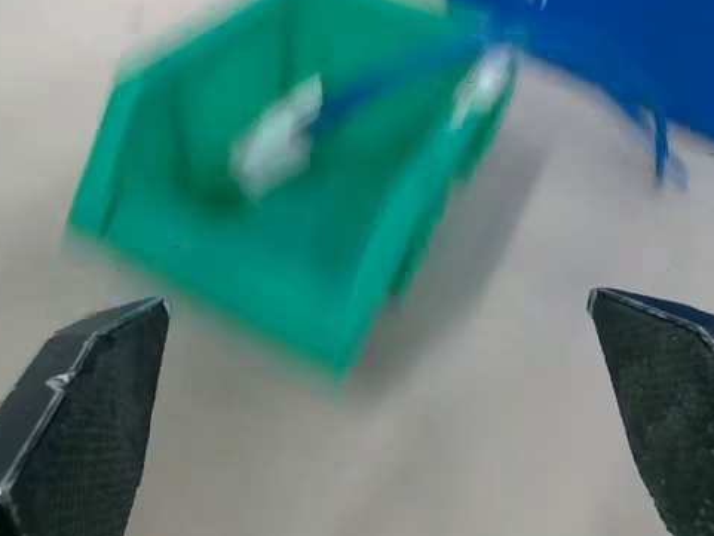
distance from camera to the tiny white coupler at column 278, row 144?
9.3 in
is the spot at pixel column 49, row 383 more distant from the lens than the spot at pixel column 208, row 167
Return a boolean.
false
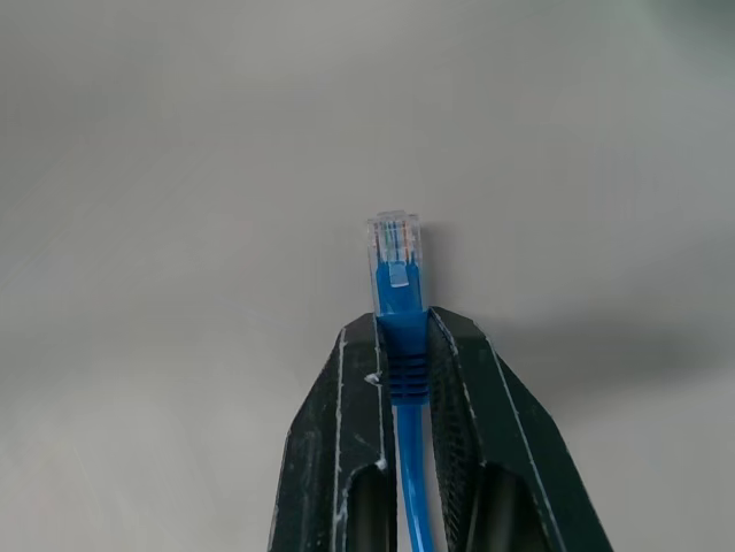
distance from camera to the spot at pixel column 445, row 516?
3.1 in
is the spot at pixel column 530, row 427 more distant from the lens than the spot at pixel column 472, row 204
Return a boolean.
false
